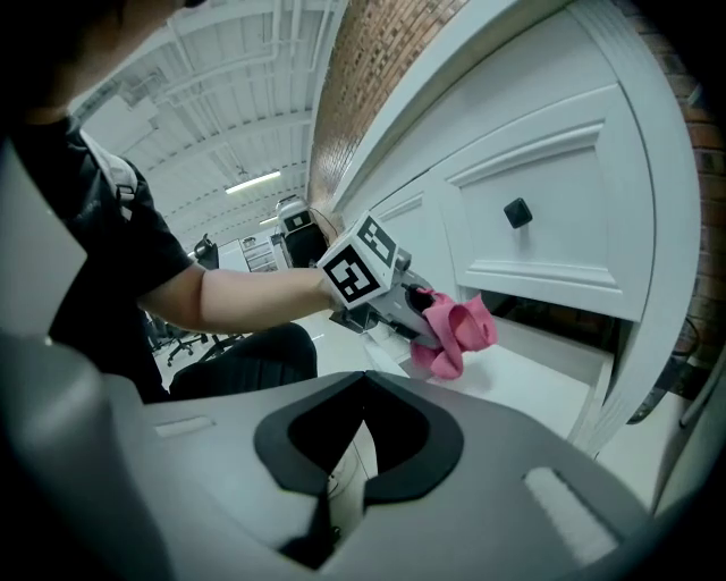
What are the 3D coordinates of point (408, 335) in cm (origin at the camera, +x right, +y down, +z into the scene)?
(5.5, 5.8, 20.6)

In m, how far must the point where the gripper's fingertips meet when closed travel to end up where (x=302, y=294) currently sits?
0.152

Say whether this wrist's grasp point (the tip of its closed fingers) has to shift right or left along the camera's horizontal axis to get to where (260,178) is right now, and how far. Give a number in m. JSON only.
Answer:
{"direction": "left", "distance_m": 2.461}

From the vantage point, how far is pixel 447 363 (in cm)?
19.5

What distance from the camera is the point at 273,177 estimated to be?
11.602 feet

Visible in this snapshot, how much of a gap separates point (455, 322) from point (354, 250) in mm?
140

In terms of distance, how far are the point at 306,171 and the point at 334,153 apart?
2.516 metres

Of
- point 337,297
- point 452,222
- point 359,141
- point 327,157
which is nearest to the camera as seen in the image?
point 337,297

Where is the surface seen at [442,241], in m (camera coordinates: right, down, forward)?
(0.149, -0.092, 0.306)

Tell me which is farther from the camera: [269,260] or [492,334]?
[269,260]

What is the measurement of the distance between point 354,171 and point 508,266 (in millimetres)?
452

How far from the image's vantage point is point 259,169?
3068 millimetres

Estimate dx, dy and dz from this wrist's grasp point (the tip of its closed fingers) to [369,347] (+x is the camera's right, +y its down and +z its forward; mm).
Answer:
(13, 27, 120)

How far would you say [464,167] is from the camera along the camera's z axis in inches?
7.71

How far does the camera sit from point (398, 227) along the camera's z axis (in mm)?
428

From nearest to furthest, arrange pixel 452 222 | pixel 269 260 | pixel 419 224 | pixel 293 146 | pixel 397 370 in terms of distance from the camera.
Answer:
pixel 397 370 < pixel 452 222 < pixel 419 224 < pixel 293 146 < pixel 269 260

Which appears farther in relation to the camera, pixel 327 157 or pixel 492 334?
pixel 327 157

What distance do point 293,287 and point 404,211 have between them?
1.005 ft

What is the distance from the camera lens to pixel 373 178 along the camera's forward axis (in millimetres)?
436

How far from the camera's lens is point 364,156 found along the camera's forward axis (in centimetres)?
35.5

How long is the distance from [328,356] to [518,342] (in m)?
0.958

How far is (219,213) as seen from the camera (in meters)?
3.832

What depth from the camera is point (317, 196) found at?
11.748 feet

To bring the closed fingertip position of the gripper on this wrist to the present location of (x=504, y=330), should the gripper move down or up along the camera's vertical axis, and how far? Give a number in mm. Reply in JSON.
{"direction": "down", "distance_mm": 25}

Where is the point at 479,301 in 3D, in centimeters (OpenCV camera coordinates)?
(15.1, 1.6, 20.1)

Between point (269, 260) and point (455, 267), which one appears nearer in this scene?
point (455, 267)

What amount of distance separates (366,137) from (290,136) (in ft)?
11.624
